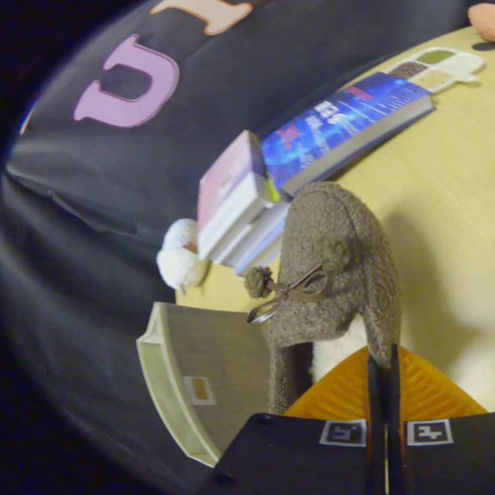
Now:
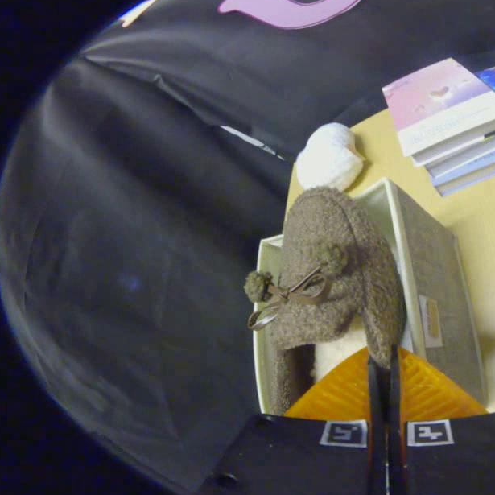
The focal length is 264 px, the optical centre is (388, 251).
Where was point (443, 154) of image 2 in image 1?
[228, 248]
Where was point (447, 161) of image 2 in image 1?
[235, 253]
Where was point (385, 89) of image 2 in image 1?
[202, 182]
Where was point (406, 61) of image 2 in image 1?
[233, 134]
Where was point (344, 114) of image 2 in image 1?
hidden
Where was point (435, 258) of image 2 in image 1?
[211, 351]
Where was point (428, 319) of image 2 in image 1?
[197, 399]
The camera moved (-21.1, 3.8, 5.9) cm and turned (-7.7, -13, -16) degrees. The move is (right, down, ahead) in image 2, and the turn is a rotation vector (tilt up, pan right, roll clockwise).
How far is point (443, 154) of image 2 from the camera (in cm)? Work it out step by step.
Same point in image 1: (228, 248)
Lens distortion: too large to triangulate
Depth by eye ≈ 31.3 cm
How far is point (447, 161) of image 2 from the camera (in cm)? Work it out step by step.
Same point in image 1: (235, 253)
Lens distortion: too large to triangulate
Depth by eye ≈ 32.5 cm
